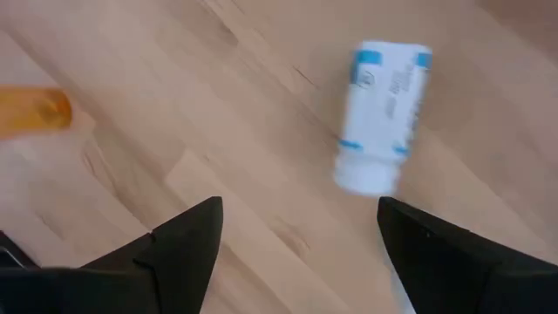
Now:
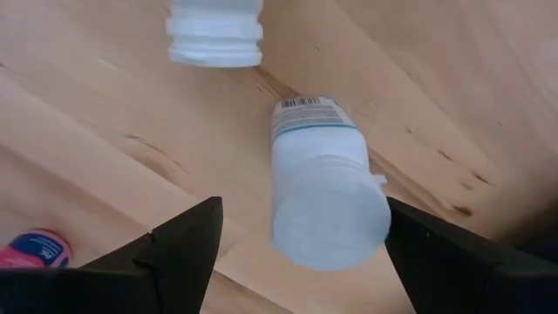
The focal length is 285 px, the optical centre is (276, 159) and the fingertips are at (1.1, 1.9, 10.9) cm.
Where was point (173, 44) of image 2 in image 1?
[336, 172]
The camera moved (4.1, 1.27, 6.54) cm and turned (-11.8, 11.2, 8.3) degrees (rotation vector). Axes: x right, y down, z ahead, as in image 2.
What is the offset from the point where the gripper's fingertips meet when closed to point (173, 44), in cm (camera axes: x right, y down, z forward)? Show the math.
In image 1: (336, 172)
Lens distortion: small
With the camera's turn undone = (336, 172) rotated by (11.8, -11.2, -8.3) degrees = (277, 109)
Parallax in x = 277 − 173 = 104 px
Pixels from centre = 277 − 276 = 1 px
Depth = (focal length × move right − pixels from centre × move ahead) / parallax = (285 × 4.1 − 1 × 6.54) / 104 = (1168.5 − 6.54) / 104 = 1161.96 / 104 = 11.2 cm
Right of the camera = (x − centre x) × depth / focal length = (173 − 276) × 11.2 / 285 = -4.0 cm
Down from the camera = (y − centre y) × depth / focal length = (44 − 159) × 11.2 / 285 = -4.5 cm
Offset = (right, down, depth) − fingertips = (-4.0, -4.5, 11.2) − (1.1, 1.9, 10.9) = (-5.1, -6.4, 0.3) cm
Is that point where the fingertips would close? no
